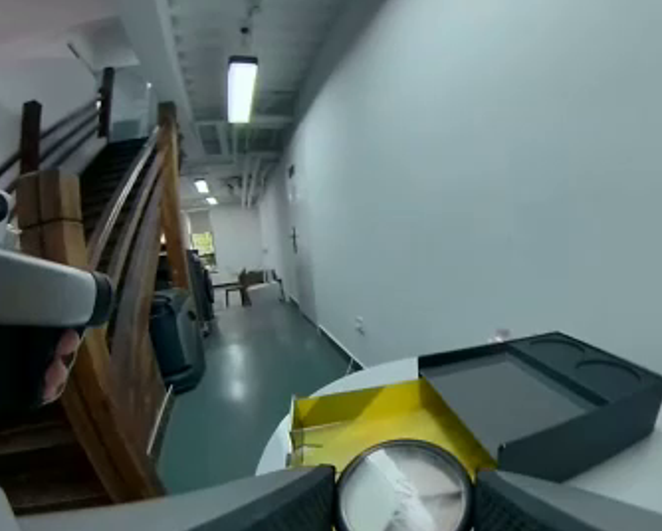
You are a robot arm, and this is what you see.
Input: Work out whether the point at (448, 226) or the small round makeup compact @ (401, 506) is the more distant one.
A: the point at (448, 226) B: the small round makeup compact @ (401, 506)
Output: A
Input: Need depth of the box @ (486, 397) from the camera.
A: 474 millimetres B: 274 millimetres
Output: B
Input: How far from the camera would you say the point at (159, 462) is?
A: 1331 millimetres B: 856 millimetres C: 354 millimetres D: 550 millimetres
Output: A
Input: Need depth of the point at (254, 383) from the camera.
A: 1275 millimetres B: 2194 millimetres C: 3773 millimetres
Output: B
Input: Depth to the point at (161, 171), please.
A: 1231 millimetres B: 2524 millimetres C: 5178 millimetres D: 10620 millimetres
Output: B
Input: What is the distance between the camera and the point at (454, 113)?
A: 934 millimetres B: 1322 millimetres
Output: A
